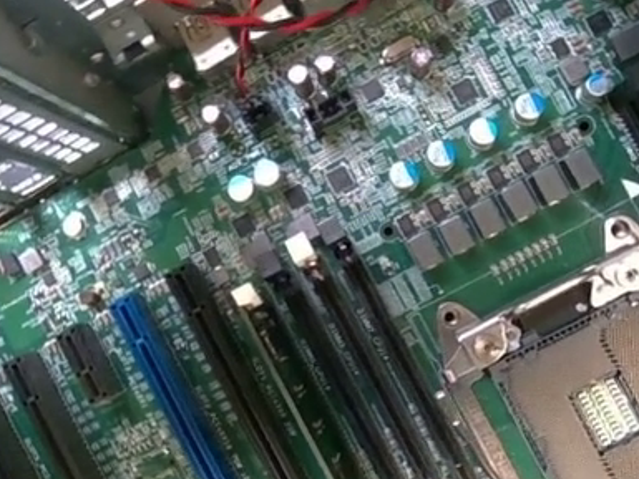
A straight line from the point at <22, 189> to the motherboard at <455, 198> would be 135 mm long.
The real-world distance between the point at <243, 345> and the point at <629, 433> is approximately 122 mm.
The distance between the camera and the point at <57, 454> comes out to 200 mm.
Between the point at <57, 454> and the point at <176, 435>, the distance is 40 mm.
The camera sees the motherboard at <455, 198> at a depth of 202 mm.
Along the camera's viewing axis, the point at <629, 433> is 192 mm out.
